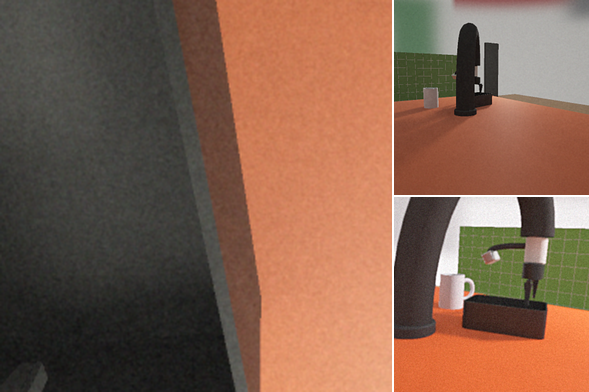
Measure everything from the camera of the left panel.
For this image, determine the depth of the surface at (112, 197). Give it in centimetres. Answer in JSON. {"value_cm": 15}
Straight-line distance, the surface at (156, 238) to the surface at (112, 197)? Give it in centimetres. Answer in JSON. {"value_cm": 2}
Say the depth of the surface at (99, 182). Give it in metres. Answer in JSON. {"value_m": 0.15}
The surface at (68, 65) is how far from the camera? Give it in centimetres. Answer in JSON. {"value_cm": 14}
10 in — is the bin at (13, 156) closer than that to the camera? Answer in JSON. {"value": true}
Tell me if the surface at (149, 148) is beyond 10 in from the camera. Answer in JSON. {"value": false}
